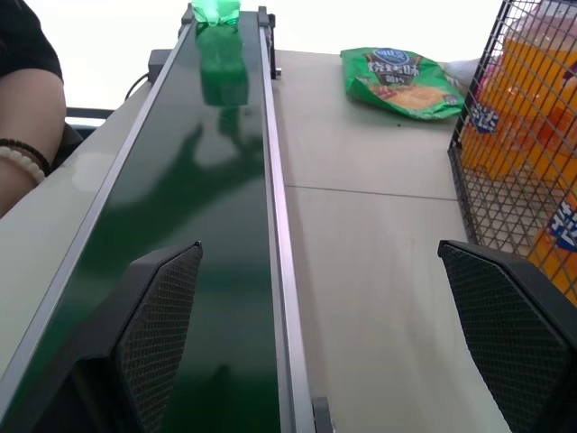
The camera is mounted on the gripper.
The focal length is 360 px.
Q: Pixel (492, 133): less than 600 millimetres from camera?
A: yes
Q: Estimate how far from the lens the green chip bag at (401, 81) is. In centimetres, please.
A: 45.3 centimetres
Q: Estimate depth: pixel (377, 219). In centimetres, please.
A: 28.8 centimetres
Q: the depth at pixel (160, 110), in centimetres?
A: 26.2 centimetres
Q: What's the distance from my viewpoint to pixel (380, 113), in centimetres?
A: 42.2 centimetres
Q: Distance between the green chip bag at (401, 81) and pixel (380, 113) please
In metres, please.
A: 0.069 metres
